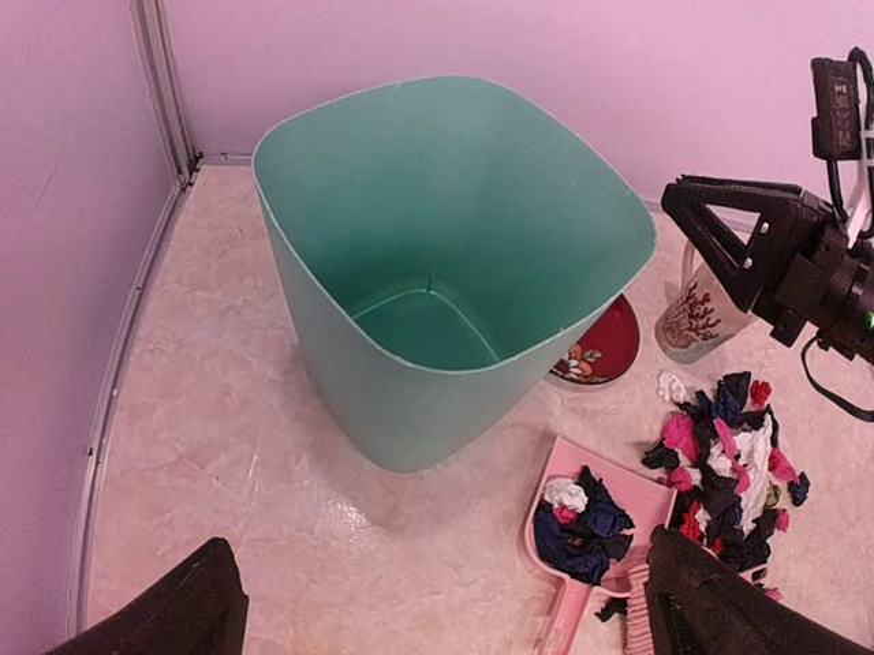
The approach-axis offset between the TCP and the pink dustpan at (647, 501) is 24.8 cm.
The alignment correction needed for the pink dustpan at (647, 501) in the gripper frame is 20.9 cm right and 25.8 cm down.
